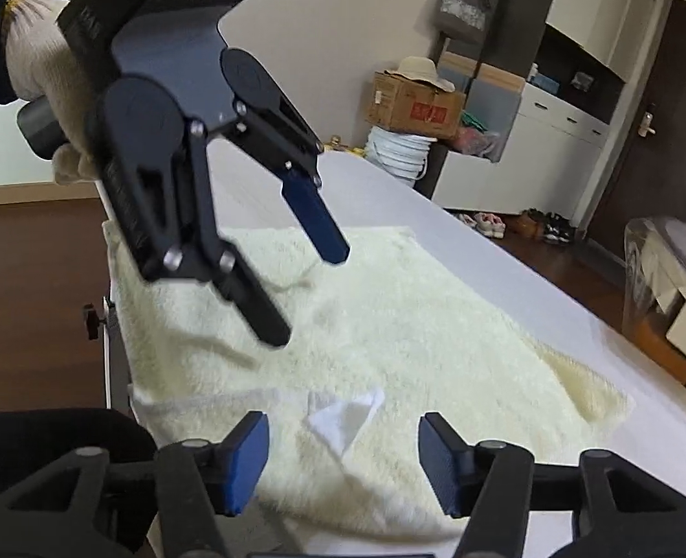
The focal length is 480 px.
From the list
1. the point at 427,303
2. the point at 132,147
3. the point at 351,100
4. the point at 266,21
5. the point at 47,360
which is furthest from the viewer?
the point at 351,100

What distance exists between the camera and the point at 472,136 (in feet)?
7.555

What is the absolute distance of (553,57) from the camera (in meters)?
2.617

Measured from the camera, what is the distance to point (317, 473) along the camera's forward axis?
0.193 metres

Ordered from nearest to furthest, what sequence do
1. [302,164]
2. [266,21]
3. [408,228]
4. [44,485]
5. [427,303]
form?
[44,485]
[302,164]
[427,303]
[408,228]
[266,21]

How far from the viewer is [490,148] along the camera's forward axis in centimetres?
240.8

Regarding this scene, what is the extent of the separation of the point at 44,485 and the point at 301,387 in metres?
0.174

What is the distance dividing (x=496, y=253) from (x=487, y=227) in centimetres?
219.1

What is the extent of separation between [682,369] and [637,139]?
3324mm

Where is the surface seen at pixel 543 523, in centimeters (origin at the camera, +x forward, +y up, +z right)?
(19.5, -11.6, 9.7)

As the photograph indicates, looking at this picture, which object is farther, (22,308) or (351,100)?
(351,100)

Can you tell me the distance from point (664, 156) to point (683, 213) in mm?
430

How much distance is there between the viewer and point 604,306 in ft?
7.569

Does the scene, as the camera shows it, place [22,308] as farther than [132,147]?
Yes

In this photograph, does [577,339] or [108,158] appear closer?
[108,158]

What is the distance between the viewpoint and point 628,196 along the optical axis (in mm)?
3035

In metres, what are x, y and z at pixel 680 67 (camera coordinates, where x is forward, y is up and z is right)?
(2.559, 1.557, 2.382)

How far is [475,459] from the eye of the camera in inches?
3.78

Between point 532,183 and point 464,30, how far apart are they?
3.471 feet

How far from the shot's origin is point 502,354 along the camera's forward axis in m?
0.310

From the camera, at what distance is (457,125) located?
228.1 cm

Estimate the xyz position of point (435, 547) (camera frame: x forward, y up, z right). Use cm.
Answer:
(17.5, -11.1, 3.9)

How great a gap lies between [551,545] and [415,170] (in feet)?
7.130
